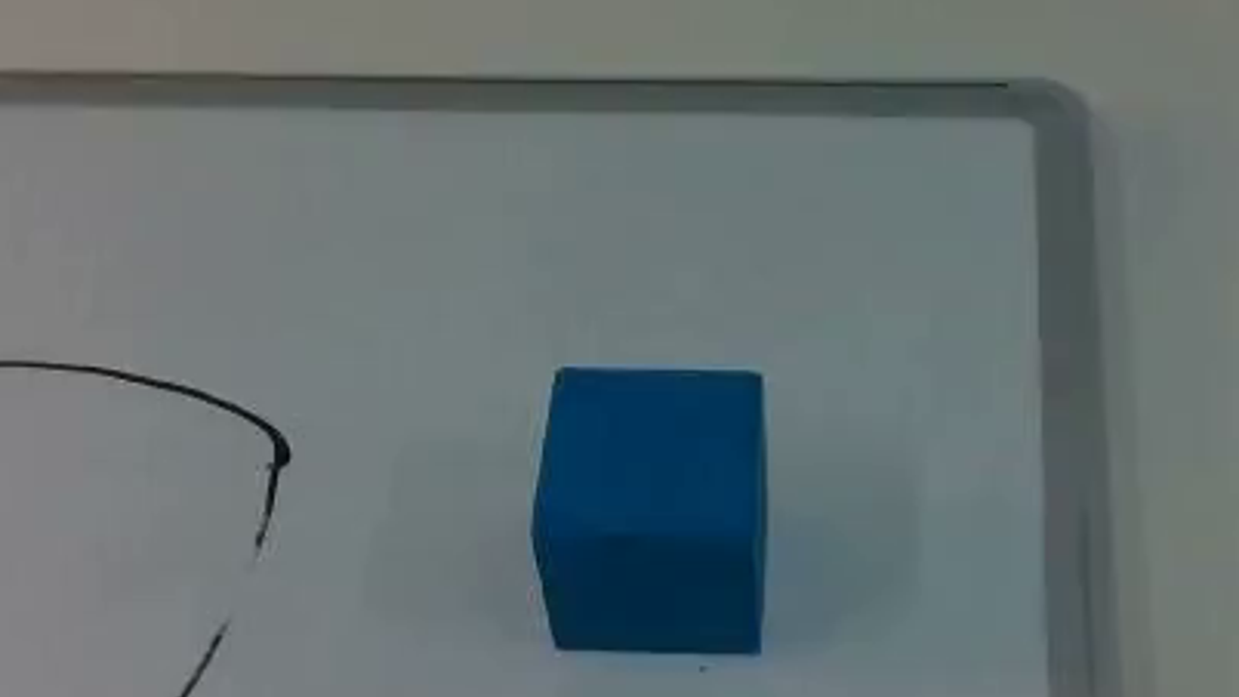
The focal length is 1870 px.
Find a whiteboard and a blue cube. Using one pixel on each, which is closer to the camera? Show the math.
Whiteboard: pixel (29, 550), depth ≈ 48.1 cm
Blue cube: pixel (654, 451), depth ≈ 43.0 cm
Depths: 43.0 < 48.1
Answer: blue cube
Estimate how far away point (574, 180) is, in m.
0.566
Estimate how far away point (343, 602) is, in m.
0.466
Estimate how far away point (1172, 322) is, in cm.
52.3
